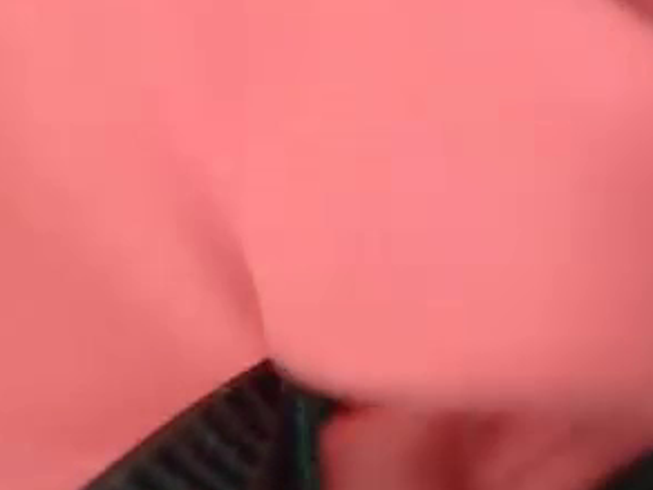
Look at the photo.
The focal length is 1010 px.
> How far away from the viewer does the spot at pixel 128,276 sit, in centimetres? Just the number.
14.2
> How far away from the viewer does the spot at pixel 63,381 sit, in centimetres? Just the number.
14.7
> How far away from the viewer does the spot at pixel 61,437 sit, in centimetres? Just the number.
15.1
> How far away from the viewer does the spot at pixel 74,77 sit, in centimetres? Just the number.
13.4
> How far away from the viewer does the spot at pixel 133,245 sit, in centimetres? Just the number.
14.0
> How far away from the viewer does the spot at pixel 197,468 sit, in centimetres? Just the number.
10.6
